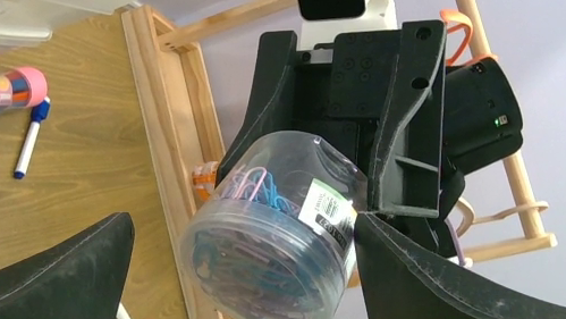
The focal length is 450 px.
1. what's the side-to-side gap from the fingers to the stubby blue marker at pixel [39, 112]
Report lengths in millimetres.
241 millimetres to the left
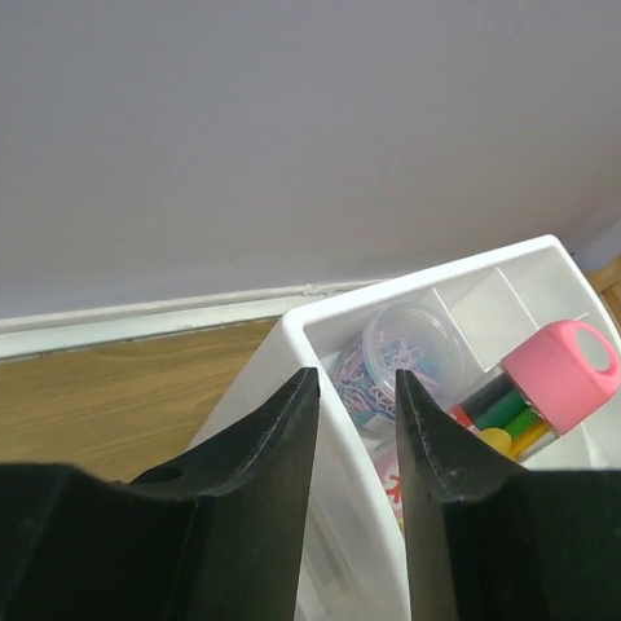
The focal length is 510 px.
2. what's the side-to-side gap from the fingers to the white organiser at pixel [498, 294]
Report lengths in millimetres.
84 millimetres to the right
